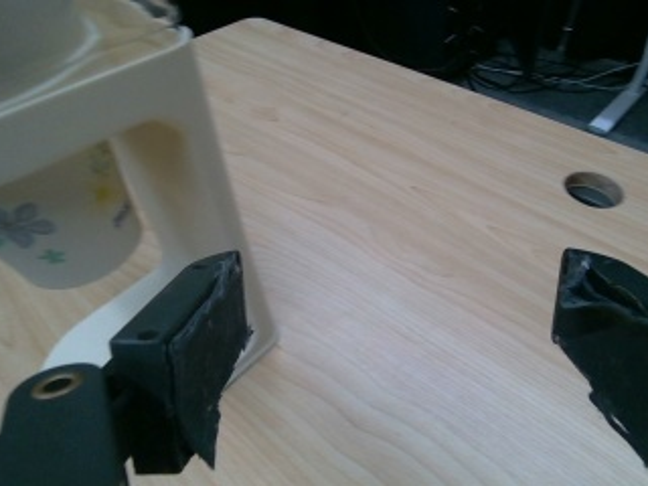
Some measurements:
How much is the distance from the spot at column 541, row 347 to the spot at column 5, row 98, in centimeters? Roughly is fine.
28 centimeters

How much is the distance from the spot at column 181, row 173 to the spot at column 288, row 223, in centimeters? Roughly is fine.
17 centimeters

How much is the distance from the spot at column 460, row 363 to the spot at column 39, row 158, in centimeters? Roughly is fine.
23 centimeters

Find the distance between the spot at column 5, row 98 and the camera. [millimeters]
130 millimeters

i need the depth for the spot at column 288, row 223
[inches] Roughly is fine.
14 inches

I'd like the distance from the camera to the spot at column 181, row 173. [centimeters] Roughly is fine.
19 centimeters

